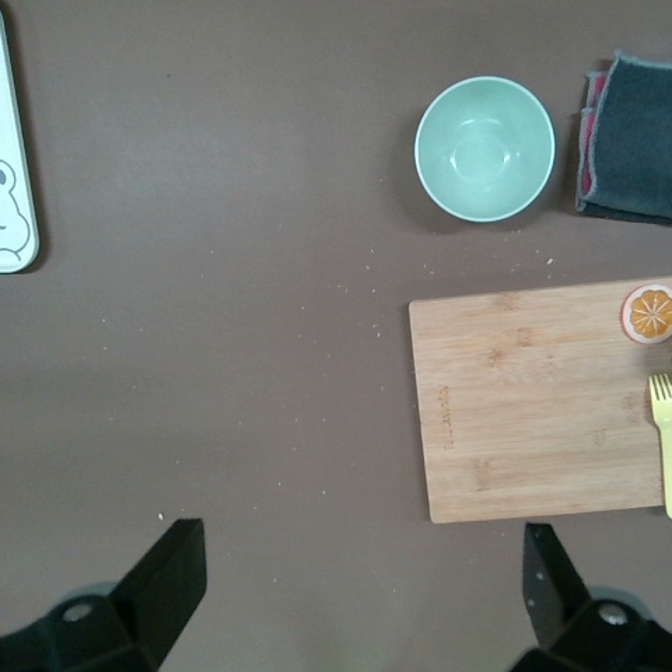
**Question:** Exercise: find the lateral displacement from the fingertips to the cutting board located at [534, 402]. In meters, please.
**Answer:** 0.14 meters to the right.

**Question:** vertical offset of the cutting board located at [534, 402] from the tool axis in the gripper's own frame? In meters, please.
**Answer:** 0.05 meters down.

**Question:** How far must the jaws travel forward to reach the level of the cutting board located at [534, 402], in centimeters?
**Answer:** ~38 centimeters.

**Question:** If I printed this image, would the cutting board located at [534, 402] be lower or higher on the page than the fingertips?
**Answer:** Higher.

